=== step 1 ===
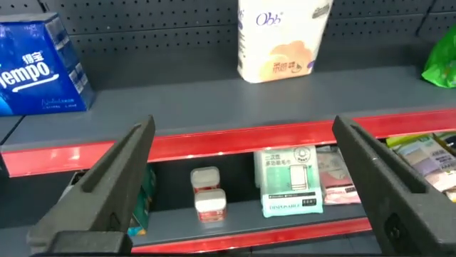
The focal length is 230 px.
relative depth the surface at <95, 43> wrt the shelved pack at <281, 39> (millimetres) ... 160
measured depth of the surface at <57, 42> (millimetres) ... 349
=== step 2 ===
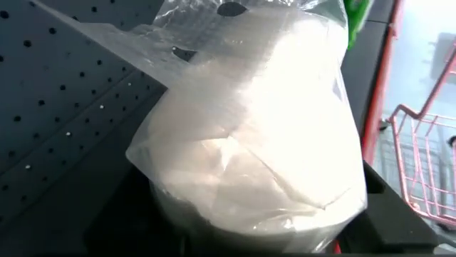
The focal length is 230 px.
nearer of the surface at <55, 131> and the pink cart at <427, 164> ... surface at <55, 131>
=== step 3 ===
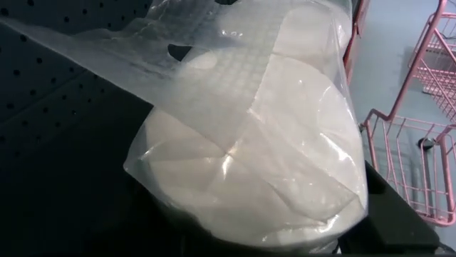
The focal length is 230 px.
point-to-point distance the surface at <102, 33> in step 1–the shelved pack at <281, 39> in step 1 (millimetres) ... 416
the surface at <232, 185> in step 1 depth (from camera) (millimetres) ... 773
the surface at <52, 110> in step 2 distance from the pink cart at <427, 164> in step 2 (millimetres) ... 1607
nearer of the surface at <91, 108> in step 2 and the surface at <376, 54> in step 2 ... surface at <91, 108> in step 2
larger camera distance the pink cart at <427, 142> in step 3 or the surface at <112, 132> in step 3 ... pink cart at <427, 142> in step 3
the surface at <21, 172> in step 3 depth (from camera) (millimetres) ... 269
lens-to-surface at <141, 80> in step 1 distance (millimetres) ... 479
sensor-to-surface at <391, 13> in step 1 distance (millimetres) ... 587
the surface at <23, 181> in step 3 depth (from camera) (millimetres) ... 263
